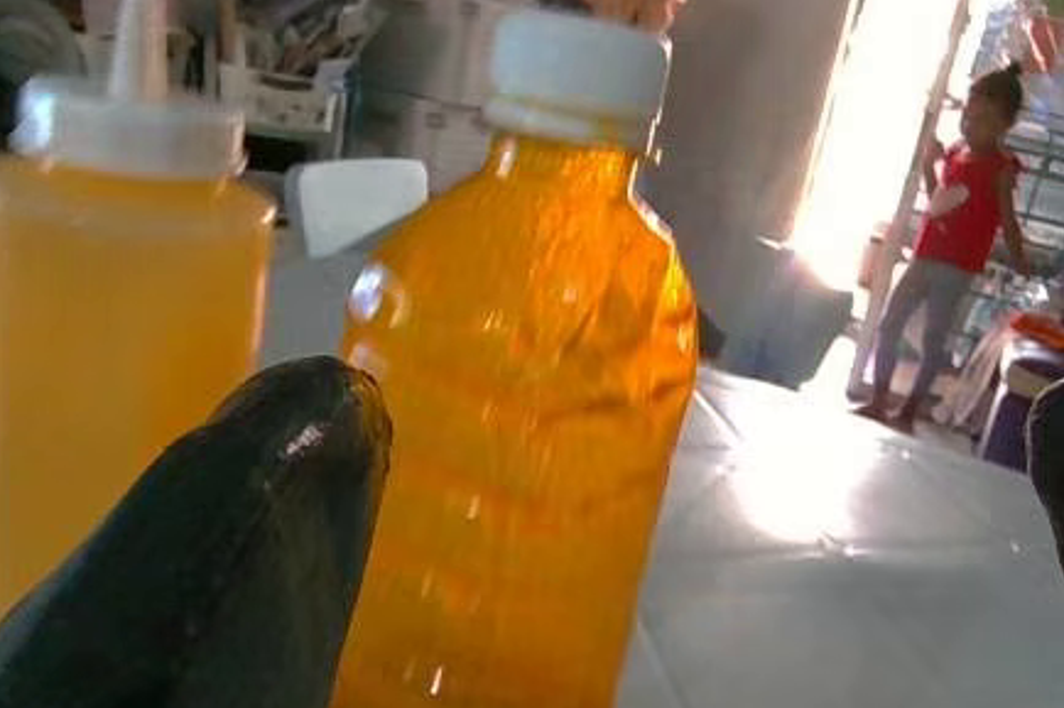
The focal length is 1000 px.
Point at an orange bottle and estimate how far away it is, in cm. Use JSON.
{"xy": [520, 319], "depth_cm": 14.8}
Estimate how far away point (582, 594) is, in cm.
16.4
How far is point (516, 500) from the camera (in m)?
0.15
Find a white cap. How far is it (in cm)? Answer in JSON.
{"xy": [574, 79], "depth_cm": 15.5}
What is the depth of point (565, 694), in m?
0.17
